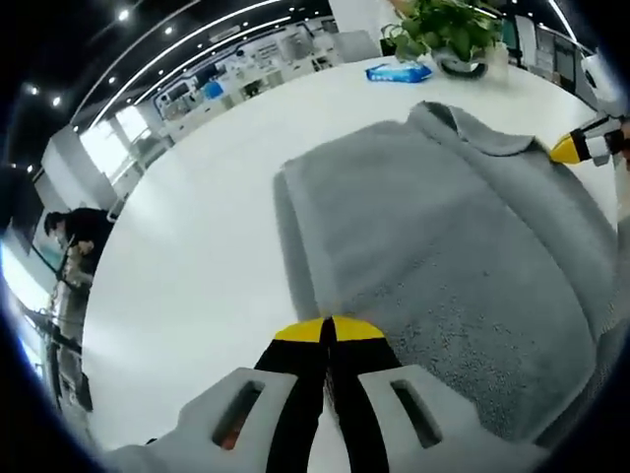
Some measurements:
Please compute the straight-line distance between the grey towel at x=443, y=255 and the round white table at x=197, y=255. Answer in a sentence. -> The actual distance between the grey towel at x=443, y=255 and the round white table at x=197, y=255 is close to 9.5 inches.
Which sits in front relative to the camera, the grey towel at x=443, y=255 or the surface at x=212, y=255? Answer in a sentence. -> Measured from the camera, the closer of the grey towel at x=443, y=255 and the surface at x=212, y=255 is the grey towel at x=443, y=255.
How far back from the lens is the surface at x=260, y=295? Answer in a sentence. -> From the viewpoint of this photo, the surface at x=260, y=295 is 6.1 inches away.
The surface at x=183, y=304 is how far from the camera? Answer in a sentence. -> The surface at x=183, y=304 sits 6.7 inches from the camera.
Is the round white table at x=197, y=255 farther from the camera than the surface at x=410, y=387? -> Yep
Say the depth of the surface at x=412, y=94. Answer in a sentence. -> The estimated depth of the surface at x=412, y=94 from the camera is 13.3 inches.
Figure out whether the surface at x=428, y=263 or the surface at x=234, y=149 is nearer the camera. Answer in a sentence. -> Of the surface at x=428, y=263 and the surface at x=234, y=149, the one nearer the lens is the surface at x=428, y=263.
